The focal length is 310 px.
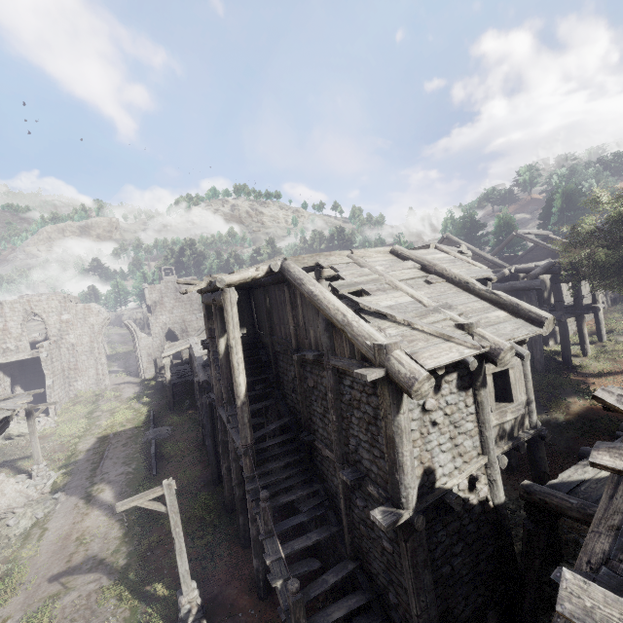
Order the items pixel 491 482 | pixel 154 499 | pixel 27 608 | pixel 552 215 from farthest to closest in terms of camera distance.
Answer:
pixel 552 215 → pixel 154 499 → pixel 27 608 → pixel 491 482

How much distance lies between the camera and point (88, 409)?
28859 millimetres

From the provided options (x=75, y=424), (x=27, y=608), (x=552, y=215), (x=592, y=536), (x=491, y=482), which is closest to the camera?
(x=592, y=536)

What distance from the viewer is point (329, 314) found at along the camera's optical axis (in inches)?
320

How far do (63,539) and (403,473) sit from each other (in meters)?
16.5

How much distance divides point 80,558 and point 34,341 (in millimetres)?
32499

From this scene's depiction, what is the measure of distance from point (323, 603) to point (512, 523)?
6650 millimetres

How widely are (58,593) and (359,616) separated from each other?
1114 cm

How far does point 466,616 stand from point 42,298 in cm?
4025

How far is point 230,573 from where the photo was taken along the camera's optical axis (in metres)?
11.5

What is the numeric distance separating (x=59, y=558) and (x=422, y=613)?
586 inches

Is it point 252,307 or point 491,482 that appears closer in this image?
point 491,482

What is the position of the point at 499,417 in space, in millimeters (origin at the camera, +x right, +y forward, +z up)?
(4814, 7961, -2699)

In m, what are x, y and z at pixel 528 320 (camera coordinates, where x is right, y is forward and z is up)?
(5.72, 8.23, -0.24)

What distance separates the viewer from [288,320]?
1120 centimetres

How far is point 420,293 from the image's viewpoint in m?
9.32

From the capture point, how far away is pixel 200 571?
11594mm

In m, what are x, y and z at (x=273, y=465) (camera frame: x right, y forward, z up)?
(-1.28, 10.38, -5.14)

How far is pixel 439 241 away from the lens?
24391 mm

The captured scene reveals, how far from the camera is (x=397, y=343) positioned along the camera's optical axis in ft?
21.1

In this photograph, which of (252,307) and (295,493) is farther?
(252,307)

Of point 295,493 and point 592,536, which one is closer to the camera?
point 592,536

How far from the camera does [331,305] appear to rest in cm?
821
